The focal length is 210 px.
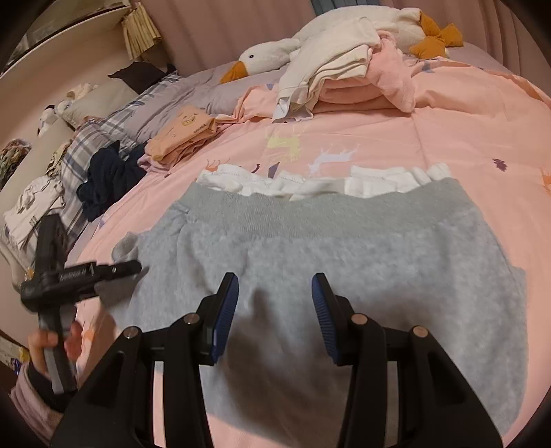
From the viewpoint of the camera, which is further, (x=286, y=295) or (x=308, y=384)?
(x=286, y=295)

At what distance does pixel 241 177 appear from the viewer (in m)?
0.24

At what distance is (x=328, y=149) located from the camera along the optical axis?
0.29 metres

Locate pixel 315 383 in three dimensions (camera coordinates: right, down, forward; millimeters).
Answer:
(24, 98, 103)

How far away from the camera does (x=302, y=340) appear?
123mm

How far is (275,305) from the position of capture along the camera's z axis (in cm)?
14.3

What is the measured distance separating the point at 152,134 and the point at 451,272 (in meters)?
0.88

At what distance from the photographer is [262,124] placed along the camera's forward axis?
41.7 cm

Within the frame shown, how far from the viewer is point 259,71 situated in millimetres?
615

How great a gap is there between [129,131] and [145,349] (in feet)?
3.12

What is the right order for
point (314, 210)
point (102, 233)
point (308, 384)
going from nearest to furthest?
point (308, 384)
point (314, 210)
point (102, 233)

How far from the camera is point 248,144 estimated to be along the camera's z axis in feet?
1.23

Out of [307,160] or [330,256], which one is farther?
[307,160]

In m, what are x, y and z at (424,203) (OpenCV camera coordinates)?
(0.133, -0.020, 0.156)

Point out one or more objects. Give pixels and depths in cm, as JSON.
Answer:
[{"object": "goose toy", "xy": [269, 55], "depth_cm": 58.9}]

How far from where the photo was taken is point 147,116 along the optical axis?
65.8 centimetres

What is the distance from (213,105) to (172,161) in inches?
8.44

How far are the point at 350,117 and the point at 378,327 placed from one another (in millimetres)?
356
